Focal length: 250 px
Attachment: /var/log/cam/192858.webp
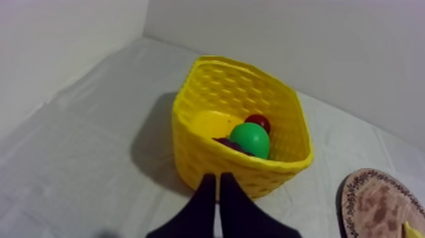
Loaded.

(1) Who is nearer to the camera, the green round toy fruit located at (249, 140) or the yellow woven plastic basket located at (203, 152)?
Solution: The yellow woven plastic basket.
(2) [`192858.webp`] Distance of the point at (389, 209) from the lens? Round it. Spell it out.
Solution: Thirty-four centimetres.
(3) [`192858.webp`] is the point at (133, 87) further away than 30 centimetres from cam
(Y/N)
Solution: Y.
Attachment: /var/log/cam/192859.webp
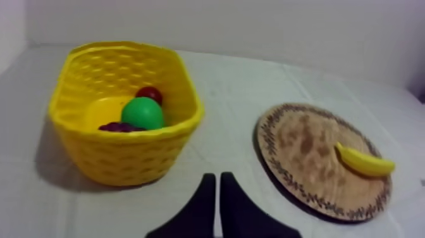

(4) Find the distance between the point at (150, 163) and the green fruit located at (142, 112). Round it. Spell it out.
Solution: Nine centimetres.
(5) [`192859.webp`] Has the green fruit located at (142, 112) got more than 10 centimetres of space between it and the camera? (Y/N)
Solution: Y.
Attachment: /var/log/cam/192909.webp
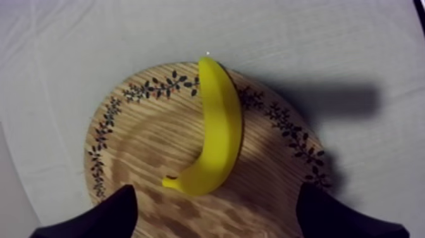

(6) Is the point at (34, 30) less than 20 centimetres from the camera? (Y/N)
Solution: N.
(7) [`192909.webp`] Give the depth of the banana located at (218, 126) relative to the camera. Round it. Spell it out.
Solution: Twenty-two centimetres.
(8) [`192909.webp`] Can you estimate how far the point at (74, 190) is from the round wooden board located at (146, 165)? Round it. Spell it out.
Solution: Nineteen centimetres.
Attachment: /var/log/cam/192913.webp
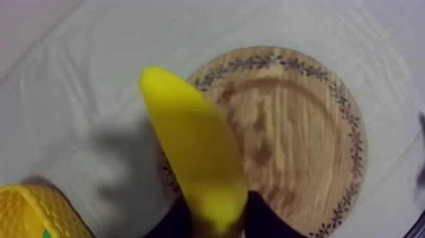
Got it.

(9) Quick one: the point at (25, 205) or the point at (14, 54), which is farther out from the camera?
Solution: The point at (14, 54).
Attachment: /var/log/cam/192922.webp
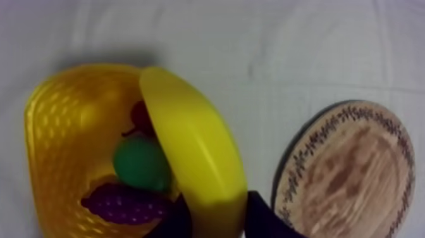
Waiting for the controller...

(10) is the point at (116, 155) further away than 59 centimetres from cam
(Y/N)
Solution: N.
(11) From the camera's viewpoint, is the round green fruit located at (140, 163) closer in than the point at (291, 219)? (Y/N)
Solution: Y.
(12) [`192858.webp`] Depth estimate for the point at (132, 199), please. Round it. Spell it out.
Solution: Twenty-nine centimetres.
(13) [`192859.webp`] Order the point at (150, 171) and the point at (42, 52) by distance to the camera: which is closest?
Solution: The point at (150, 171).
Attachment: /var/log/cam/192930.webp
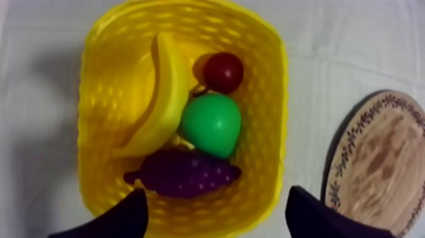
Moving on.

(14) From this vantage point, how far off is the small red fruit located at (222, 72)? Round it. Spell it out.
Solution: Twenty-eight centimetres.
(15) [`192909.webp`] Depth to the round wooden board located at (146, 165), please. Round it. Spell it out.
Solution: Twenty-nine centimetres.
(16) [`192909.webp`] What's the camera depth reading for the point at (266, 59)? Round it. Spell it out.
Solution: Twenty-three centimetres.
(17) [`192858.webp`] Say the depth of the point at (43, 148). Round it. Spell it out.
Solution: Thirty-one centimetres.
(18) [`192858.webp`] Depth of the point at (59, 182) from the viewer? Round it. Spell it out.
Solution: Twenty-seven centimetres.
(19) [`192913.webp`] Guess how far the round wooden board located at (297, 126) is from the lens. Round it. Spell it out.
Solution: Thirty-four centimetres.
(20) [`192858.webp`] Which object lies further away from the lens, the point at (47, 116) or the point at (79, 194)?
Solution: The point at (47, 116).
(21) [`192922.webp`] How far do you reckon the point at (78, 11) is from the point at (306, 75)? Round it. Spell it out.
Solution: Thirty-nine centimetres.
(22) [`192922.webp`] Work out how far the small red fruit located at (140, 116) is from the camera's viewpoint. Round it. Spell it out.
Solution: Thirty-one centimetres.
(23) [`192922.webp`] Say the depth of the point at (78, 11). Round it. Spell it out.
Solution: Thirty-four centimetres.
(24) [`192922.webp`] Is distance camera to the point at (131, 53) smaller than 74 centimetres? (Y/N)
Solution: Y.
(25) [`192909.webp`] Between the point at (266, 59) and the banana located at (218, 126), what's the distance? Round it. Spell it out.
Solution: Eight centimetres.
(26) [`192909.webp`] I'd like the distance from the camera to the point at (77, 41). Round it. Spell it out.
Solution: Twenty-eight centimetres.
